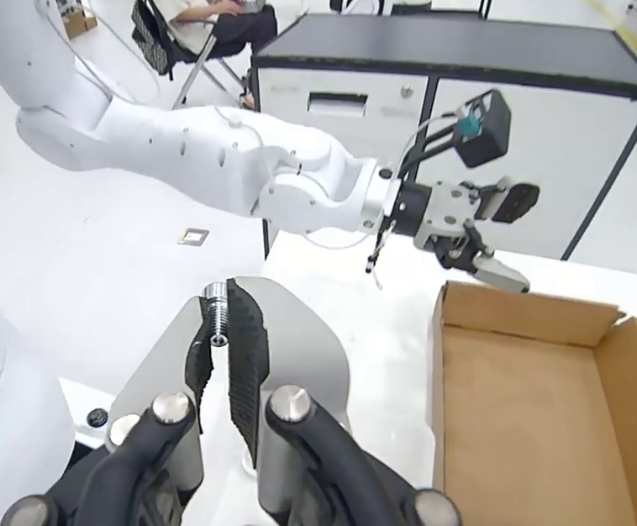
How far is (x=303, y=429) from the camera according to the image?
0.08 m

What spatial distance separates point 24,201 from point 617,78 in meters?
2.60

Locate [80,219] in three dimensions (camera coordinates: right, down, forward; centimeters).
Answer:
(-129.2, -24.0, 203.3)

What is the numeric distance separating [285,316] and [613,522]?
1.609ft

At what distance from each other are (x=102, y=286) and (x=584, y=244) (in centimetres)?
209.0

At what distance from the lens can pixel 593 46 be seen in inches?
36.17

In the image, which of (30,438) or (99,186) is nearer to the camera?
(30,438)

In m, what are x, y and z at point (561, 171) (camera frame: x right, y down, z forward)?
(0.463, -0.175, 0.868)

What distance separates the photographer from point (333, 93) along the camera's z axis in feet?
2.95

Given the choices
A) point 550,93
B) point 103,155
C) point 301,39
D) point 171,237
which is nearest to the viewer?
point 103,155

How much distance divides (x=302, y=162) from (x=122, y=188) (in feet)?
7.14

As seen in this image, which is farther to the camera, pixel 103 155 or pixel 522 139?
pixel 522 139

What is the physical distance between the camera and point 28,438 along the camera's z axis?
0.32 metres

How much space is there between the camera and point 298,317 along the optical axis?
0.357 feet

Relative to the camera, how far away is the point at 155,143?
1.418ft

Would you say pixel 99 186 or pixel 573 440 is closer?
pixel 573 440

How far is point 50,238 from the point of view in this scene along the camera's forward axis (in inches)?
75.43

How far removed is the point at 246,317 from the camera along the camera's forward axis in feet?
0.37

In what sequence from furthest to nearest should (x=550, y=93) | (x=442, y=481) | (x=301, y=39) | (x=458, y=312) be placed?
(x=301, y=39) → (x=550, y=93) → (x=458, y=312) → (x=442, y=481)

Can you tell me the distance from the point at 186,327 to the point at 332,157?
36.8 centimetres

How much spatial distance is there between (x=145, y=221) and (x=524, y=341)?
192.7 cm

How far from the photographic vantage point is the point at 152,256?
1.85 metres

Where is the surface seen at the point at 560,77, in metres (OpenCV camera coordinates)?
(0.414, -0.321, 0.786)
